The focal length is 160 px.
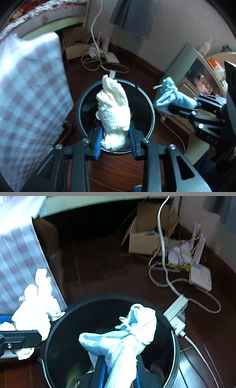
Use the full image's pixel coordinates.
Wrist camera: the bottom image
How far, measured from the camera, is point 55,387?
21.2 centimetres

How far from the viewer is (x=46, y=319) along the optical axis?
158 mm

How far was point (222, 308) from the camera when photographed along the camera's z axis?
59.2 cm

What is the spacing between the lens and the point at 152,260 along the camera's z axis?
79.7 cm

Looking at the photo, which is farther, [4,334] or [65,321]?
[65,321]

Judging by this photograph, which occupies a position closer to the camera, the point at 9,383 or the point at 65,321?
the point at 65,321

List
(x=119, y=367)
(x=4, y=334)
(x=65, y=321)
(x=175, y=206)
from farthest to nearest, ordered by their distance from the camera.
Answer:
(x=175, y=206) → (x=65, y=321) → (x=4, y=334) → (x=119, y=367)

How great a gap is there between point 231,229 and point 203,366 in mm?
462

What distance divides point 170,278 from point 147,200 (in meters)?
0.515

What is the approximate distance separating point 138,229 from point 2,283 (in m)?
0.865

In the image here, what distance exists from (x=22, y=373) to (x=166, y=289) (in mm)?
643

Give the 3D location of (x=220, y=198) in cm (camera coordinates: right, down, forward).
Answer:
(36.2, -35.6, 43.4)

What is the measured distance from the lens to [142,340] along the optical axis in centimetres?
10.8

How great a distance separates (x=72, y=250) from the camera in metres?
0.897

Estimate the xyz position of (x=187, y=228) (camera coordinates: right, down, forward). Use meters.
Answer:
(0.422, -0.406, 0.900)

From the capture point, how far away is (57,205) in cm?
68.7

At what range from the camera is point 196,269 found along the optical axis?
68.2cm
